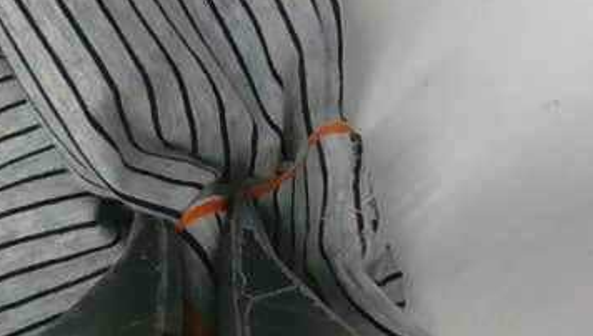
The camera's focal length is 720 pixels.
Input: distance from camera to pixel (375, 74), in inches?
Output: 6.3 inches
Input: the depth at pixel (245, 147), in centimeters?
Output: 14.5 centimeters
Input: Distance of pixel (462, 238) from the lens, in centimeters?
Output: 16.0 centimeters
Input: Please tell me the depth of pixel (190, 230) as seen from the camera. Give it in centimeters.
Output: 12.0 centimeters
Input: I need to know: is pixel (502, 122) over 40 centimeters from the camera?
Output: No
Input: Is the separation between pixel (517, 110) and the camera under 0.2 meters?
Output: Yes
